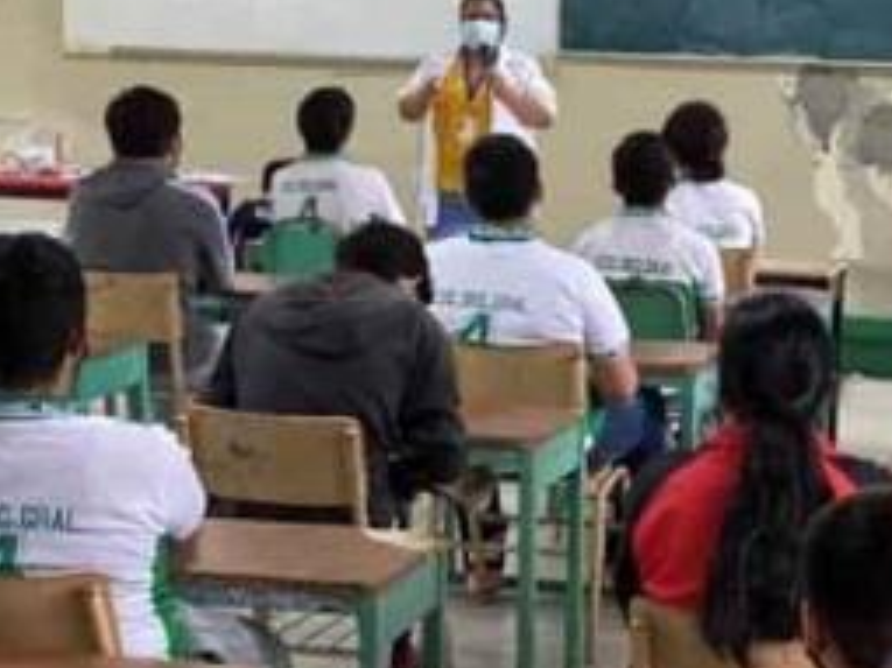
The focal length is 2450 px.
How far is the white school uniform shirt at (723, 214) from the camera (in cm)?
710.2
